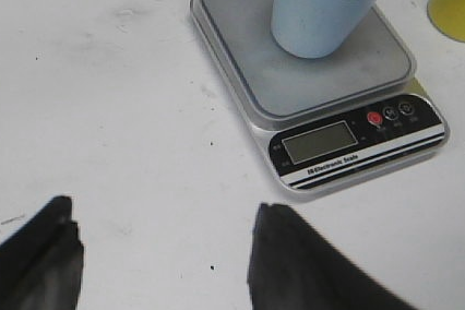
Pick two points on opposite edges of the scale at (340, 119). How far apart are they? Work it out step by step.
Actual span ~ 14.5 cm
Edge pixels: (239, 108), (392, 31)
Apparent span = sqrt((392 - 239)**2 + (108 - 31)**2) = 171 px
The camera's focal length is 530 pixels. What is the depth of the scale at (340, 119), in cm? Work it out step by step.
Distance = focal length * actual span / apparent span = 530 * 14.5 / 171 = 44.9 cm
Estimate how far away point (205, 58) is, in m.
0.461
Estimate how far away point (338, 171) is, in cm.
39.0
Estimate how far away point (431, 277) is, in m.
0.376
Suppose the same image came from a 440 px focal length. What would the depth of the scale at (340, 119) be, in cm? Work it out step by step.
Distance = focal length * actual span / apparent span = 440 * 14.5 / 171 = 37.3 cm
